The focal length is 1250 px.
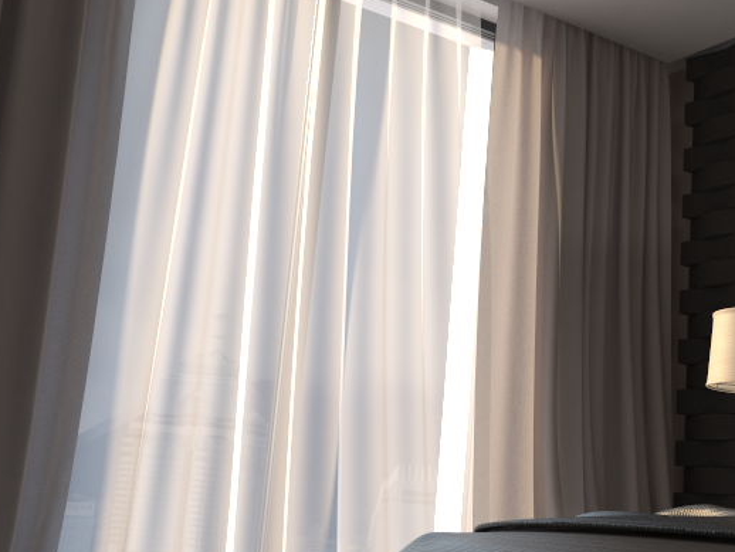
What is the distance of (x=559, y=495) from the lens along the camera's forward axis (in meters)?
4.48

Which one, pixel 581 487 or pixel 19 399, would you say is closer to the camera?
pixel 19 399

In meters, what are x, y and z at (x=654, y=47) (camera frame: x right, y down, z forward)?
(1.20, -0.95, 5.08)

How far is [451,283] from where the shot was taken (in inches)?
176

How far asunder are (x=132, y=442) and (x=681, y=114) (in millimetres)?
2800

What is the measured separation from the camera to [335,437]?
410cm

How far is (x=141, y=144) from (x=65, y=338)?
65 cm

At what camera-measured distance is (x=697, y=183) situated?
5.03 metres

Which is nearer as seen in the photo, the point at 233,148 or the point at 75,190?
the point at 75,190

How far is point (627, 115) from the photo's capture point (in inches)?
198

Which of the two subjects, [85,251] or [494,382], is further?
[494,382]

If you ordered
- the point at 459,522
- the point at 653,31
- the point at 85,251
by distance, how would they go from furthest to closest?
the point at 653,31 → the point at 459,522 → the point at 85,251

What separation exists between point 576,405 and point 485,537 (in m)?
2.39

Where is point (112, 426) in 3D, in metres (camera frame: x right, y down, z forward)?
(-0.72, 0.42, 3.70)

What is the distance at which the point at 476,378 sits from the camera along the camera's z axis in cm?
450

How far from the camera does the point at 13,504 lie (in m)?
3.34

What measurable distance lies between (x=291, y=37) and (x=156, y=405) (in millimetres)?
1263

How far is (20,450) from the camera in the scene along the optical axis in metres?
3.37

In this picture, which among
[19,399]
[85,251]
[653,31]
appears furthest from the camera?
[653,31]

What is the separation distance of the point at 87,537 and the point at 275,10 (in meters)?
1.77

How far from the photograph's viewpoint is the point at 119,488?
12.1ft

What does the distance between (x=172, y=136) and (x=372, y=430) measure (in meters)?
1.17

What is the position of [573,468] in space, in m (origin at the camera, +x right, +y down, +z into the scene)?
(0.76, 0.71, 4.61)
